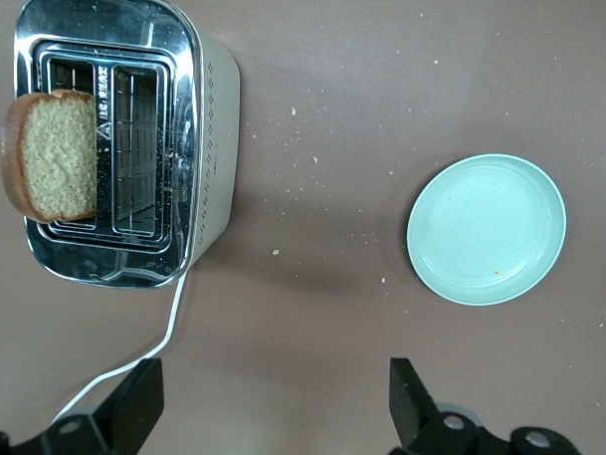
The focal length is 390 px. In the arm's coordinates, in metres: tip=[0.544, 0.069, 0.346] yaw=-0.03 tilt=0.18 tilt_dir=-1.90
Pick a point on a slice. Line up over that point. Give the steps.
Slice: pixel (47, 131)
Where the gripper would land: (307, 199)
Gap right in the image ≈ -0.187 m
Gap up in the image ≈ 0.096 m
Image right, in the arm's axes = (cos(yaw), sin(yaw)) = (cos(-0.03), sin(-0.03)) = (1.000, -0.030)
Image up, in the arm's axes = (-sin(yaw), cos(yaw)) = (0.030, 1.000)
Move = gap right · image right + gap up · image up = -0.187 · (1.000, -0.030) + 0.096 · (0.030, 1.000) = (-0.184, 0.102) m
Target = tip + move = (0.544, 0.069) + (-0.184, 0.102) = (0.360, 0.171) m
Length of the move = √((-0.184)² + 0.102²) = 0.210 m
Lined up before moving (within 0.02 m)? 0.210 ≥ 0.02, so no
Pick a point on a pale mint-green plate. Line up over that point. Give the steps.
Pale mint-green plate: pixel (488, 226)
Where the gripper would land: (307, 199)
Gap right in the image ≈ 0.235 m
Gap up in the image ≈ -0.037 m
Image right, in the arm's axes = (cos(yaw), sin(yaw)) = (cos(-0.03), sin(-0.03)) = (1.000, -0.030)
Image up, in the arm's axes = (-sin(yaw), cos(yaw)) = (0.030, 1.000)
Move = gap right · image right + gap up · image up = 0.235 · (1.000, -0.030) + (-0.037) · (0.030, 1.000) = (0.234, -0.044) m
Target = tip + move = (0.544, 0.069) + (0.234, -0.044) = (0.778, 0.025) m
Length of the move = √(0.234² + (-0.044)²) = 0.238 m
Lined up before moving (within 0.02 m)? 0.238 ≥ 0.02, so no
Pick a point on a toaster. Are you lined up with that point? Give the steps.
Toaster: pixel (162, 82)
Where the gripper would land: (307, 199)
Gap right in the image ≈ -0.105 m
Gap up in the image ≈ 0.132 m
Image right, in the arm's axes = (cos(yaw), sin(yaw)) = (cos(-0.03), sin(-0.03)) = (1.000, -0.030)
Image up, in the arm's axes = (-sin(yaw), cos(yaw)) = (0.030, 1.000)
Move = gap right · image right + gap up · image up = -0.105 · (1.000, -0.030) + 0.132 · (0.030, 1.000) = (-0.101, 0.135) m
Target = tip + move = (0.544, 0.069) + (-0.101, 0.135) = (0.443, 0.204) m
Length of the move = √((-0.101)² + 0.135²) = 0.169 m
Lined up (within 0.02 m)? 0.169 ≥ 0.02, so no
